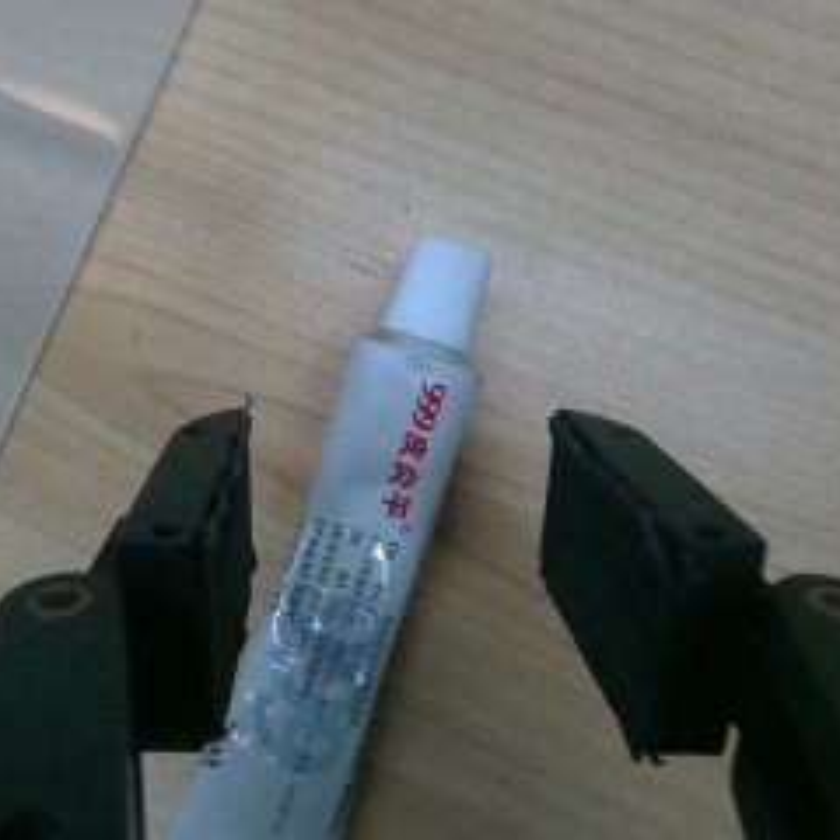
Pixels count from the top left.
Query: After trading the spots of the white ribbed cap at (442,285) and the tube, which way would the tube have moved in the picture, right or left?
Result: Right.
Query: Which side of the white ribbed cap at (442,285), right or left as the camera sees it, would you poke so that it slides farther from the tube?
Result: Left.
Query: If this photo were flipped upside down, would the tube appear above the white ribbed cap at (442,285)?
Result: Yes.
